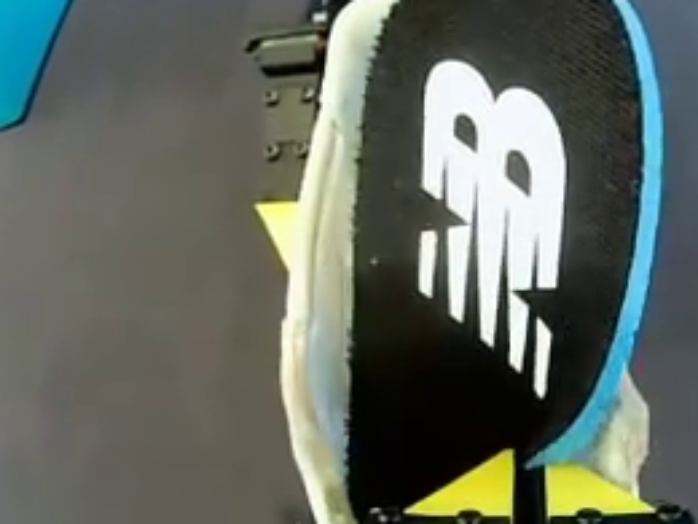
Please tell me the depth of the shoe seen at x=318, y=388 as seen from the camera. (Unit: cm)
12.2 centimetres.
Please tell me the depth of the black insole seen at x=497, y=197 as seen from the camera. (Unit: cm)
9.9 centimetres.
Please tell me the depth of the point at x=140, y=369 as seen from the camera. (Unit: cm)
23.4 centimetres.
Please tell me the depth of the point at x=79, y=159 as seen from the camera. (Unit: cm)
28.2 centimetres.
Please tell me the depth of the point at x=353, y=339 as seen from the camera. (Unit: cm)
11.8 centimetres.
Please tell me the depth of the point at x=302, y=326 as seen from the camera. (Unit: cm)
12.4 centimetres.
